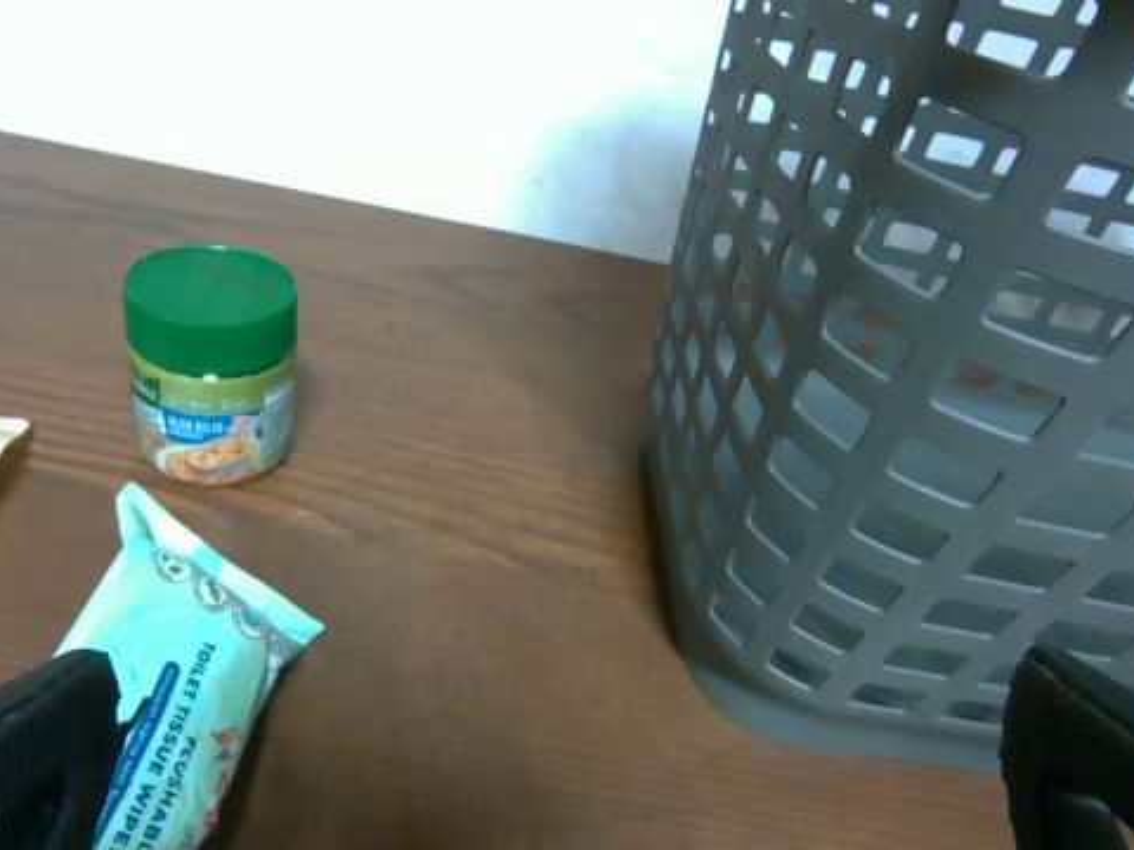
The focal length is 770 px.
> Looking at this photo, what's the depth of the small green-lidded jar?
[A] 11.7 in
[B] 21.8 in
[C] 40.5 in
A
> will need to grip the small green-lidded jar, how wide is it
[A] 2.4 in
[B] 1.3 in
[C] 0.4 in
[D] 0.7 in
A
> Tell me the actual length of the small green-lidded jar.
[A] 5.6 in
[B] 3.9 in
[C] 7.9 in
B
